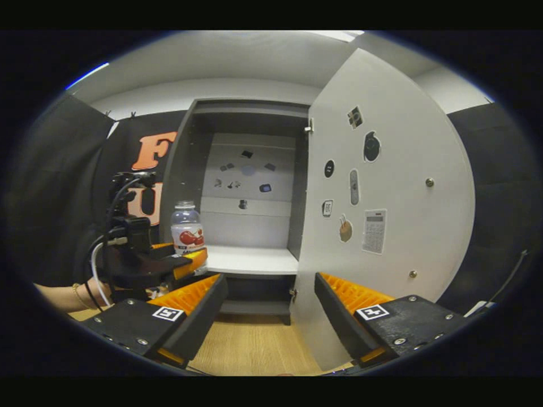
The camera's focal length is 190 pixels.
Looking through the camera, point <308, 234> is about 17.2 inches away.
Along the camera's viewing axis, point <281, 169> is 31.3 inches out.
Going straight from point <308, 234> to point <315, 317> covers 9.1 inches.
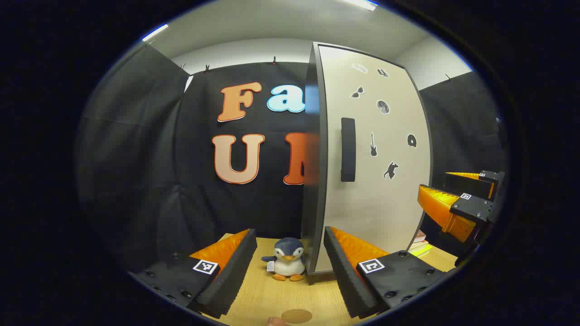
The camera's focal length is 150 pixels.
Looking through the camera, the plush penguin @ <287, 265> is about 15.3 inches away.
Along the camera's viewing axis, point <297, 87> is 31.0 inches out.
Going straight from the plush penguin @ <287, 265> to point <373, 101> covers 24.4 inches.
